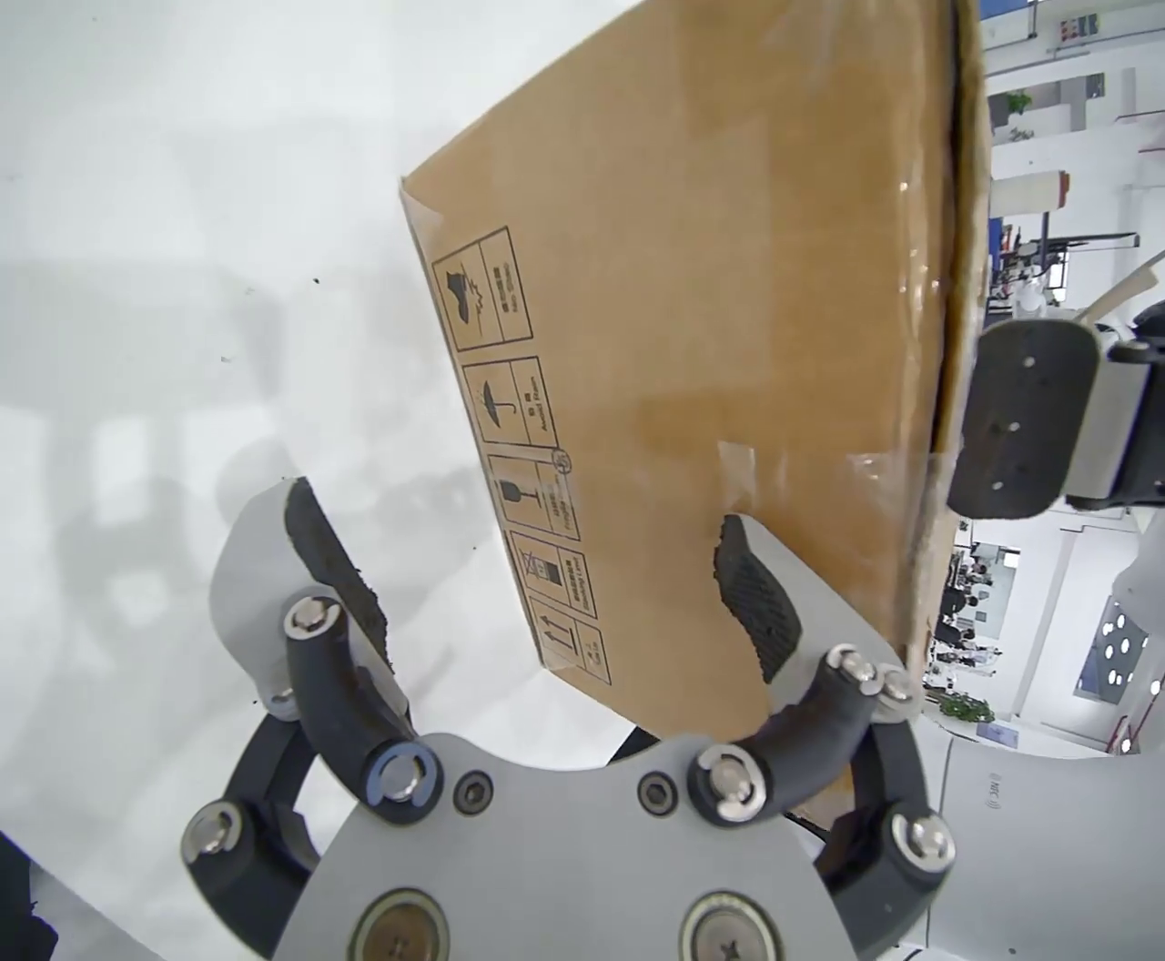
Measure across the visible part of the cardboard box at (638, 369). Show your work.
Actual size: about 16.1 cm
Edges: (456, 369), (968, 369)
Size in the image = 968 - 456 = 512 px
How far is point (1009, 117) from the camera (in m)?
4.896
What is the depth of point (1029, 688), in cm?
615.4
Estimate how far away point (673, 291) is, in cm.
10.6
